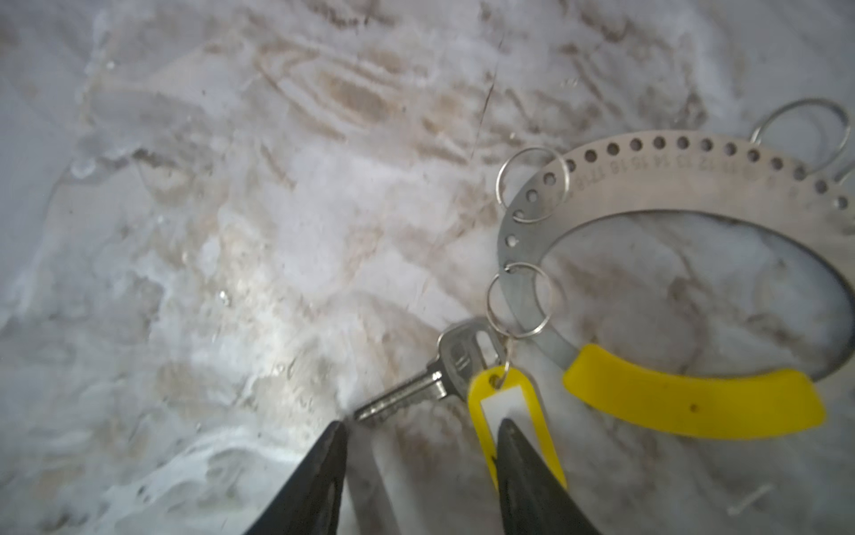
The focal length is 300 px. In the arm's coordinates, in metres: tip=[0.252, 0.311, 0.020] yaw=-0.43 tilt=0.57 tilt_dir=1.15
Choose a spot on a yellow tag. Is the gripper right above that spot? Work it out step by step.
Yellow tag: at (512, 402)
Where the gripper would land: (417, 428)
Offset right in the image ≈ 0.032 m
Offset up in the image ≈ 0.008 m
Image right, in the arm's axes = (cos(yaw), sin(yaw)) = (cos(-0.43), sin(-0.43)) = (0.909, -0.417)
Image up, in the arm's axes = (-sin(yaw), cos(yaw)) = (0.417, 0.909)
Move = offset right × image right + offset up × image up = 0.032 × (0.909, -0.417) + 0.008 × (0.417, 0.909) = (0.032, -0.006) m
New position = tip + move = (0.252, 0.311) + (0.032, -0.006) = (0.284, 0.305) m
Length of the move = √(0.032² + (-0.006)²) = 0.033 m
Lined up (within 0.02 m)? 0.033 ≥ 0.02, so no
